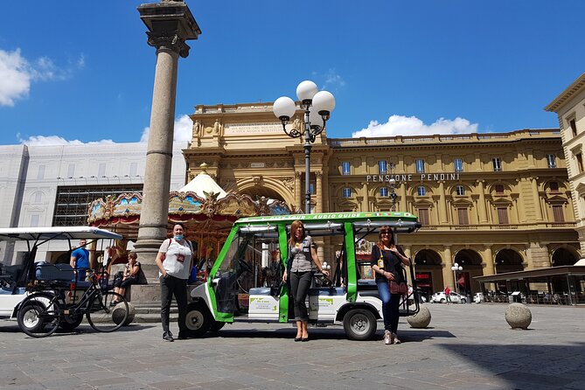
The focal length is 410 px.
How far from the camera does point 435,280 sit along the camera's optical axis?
40.6 metres

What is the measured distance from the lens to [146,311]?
8773 mm

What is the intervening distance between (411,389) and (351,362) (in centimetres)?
119

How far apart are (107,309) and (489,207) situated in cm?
3952

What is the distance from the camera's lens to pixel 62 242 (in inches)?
1529

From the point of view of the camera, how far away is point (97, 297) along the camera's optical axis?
723cm

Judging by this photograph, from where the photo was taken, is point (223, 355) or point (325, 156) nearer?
point (223, 355)

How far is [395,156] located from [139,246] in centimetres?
3525

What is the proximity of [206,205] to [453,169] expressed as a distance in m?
32.4

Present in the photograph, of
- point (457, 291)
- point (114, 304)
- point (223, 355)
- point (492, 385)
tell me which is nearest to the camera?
point (492, 385)

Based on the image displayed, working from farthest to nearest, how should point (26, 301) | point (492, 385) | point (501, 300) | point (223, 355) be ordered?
point (501, 300) > point (26, 301) > point (223, 355) > point (492, 385)

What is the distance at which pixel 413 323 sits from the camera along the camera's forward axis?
8.38m

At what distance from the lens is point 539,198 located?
128 feet

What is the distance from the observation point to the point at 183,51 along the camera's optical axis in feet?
37.9

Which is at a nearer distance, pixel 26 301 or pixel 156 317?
pixel 26 301

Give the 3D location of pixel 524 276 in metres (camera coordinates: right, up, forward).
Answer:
(14.41, -5.08, 25.55)

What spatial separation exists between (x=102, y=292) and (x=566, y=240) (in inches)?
1630

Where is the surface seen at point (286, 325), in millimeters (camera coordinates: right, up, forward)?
(-127, -2715, 8531)

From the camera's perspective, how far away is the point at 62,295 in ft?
22.7

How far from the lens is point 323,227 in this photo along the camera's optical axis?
657cm

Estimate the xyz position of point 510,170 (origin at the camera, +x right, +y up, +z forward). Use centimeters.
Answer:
(2128, 235, 4016)

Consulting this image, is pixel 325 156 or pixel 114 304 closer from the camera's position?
pixel 114 304

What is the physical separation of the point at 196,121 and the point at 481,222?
2936 centimetres
